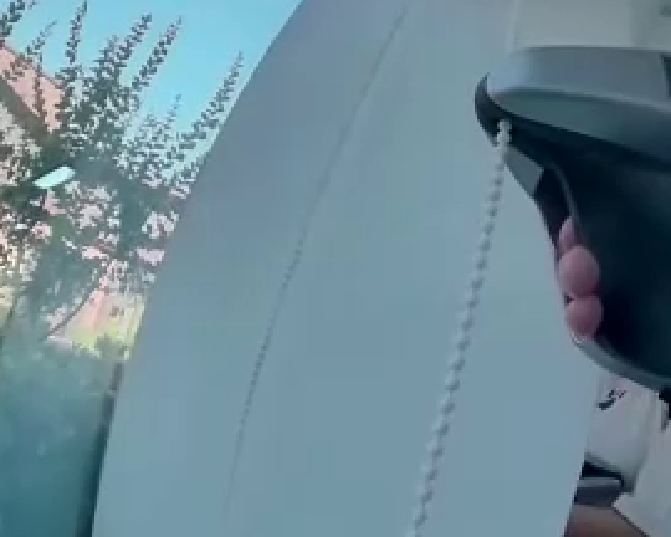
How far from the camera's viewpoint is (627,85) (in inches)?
3.66

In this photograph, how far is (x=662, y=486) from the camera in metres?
0.347

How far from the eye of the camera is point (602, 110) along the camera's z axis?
9.5 cm

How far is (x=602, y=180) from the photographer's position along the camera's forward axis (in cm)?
10.5

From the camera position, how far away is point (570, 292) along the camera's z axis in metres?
0.111

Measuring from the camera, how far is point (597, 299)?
0.105m

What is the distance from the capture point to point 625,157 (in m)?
0.097
